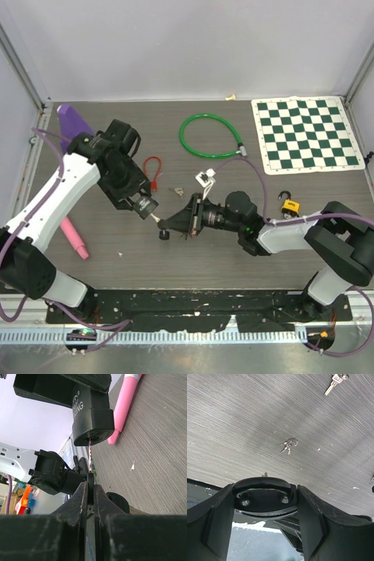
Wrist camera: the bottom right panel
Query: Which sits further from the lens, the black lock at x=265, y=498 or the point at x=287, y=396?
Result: the point at x=287, y=396
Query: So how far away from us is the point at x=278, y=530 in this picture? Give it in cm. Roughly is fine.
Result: approx. 59 centimetres
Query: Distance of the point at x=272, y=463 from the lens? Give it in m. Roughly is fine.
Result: approx. 0.37 metres
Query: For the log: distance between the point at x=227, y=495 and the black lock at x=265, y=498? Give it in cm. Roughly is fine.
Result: approx. 4 centimetres
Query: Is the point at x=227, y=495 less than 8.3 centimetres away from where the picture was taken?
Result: no
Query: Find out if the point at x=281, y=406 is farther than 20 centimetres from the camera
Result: yes
